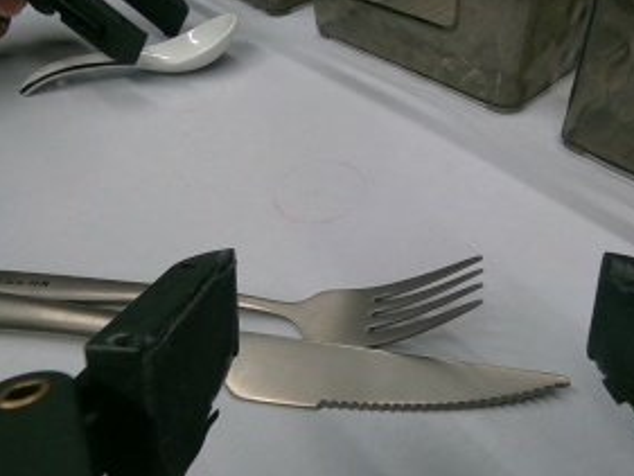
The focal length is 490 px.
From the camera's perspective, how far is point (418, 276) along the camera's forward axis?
16.7cm

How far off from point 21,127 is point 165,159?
0.100 metres

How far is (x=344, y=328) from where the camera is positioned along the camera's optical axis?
0.157m

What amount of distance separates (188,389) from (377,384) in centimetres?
8.1

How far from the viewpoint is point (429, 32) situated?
23.6 cm

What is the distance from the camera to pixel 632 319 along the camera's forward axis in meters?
0.081

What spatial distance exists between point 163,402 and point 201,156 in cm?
18.6

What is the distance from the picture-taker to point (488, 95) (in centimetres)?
22.7

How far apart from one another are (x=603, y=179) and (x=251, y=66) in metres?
0.204

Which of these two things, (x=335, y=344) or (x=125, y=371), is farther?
(x=335, y=344)

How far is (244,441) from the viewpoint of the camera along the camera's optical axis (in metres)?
0.139

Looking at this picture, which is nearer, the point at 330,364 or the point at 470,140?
the point at 330,364

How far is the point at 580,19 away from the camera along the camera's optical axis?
220 millimetres

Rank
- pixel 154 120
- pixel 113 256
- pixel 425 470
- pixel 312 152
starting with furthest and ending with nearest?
pixel 154 120
pixel 312 152
pixel 113 256
pixel 425 470

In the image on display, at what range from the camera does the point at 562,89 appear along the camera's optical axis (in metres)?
0.234

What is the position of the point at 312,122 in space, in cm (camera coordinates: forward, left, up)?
(24.4, 0.2, 5.7)

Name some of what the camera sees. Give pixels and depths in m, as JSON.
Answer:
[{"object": "spoon", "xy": [181, 46], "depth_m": 0.297}, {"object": "fork", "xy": [362, 310], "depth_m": 0.161}]

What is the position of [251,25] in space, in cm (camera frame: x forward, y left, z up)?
(33.8, 4.3, 14.4)
